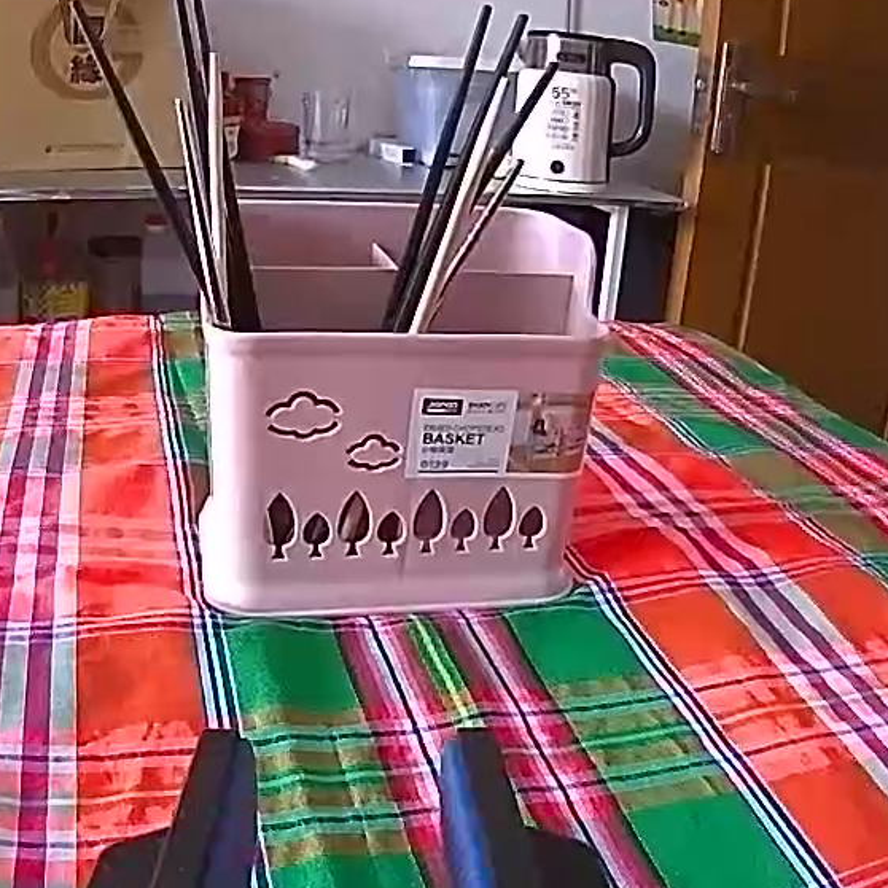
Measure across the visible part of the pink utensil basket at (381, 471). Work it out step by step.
Real size ~ 14.0 cm
Edges: (208, 406), (589, 415)
Size in pixels = sqrt((589 - 208)**2 + (415 - 406)**2) = 381 px
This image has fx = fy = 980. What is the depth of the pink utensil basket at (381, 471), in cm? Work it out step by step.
Distance from the camera = focal length * real size / size in pixels = 980 * 14.0 / 381 = 36.0 cm
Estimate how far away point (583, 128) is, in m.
1.315
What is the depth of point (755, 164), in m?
1.435
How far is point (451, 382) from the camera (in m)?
0.343
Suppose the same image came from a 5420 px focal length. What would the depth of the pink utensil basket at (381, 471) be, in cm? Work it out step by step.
Distance from the camera = focal length * real size / size in pixels = 5420 * 14.0 / 381 = 199.2 cm
